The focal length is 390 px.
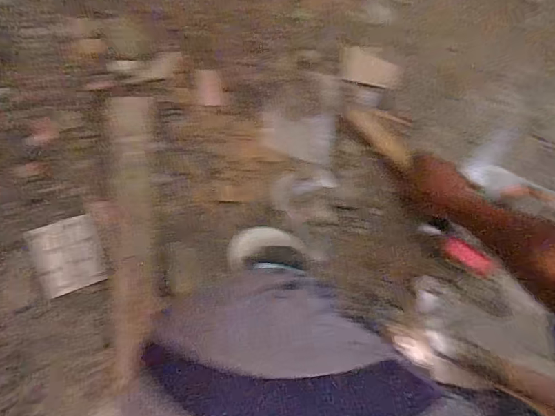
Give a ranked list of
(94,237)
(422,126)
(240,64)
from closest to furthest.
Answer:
1. (94,237)
2. (240,64)
3. (422,126)

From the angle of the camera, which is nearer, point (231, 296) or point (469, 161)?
point (231, 296)

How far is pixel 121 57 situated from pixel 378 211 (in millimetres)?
475

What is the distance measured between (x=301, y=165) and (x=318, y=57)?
197 mm

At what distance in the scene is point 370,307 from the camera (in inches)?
25.27

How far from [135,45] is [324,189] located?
14.59 inches

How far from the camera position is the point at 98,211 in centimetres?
54.4

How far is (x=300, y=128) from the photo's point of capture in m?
0.644

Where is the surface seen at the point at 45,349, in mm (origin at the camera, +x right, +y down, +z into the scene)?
(-318, 193, 517)

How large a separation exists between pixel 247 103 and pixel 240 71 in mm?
54

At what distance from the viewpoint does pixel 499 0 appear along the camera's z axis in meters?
0.697

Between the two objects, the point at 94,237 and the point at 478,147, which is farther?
the point at 478,147

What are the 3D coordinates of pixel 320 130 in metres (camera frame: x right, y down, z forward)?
(0.073, -0.130, 0.653)

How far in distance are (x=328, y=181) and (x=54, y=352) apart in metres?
0.479

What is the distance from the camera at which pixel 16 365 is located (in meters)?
0.500

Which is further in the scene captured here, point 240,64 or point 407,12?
point 407,12

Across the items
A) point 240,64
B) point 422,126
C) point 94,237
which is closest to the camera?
point 94,237

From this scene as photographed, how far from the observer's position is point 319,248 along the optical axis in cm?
63.8

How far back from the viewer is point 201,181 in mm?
603

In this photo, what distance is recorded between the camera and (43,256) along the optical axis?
0.512 metres

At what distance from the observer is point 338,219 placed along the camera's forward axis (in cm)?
65.3

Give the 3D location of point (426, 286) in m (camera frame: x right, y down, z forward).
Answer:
(0.244, 0.129, 0.648)

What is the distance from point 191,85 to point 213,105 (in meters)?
0.046
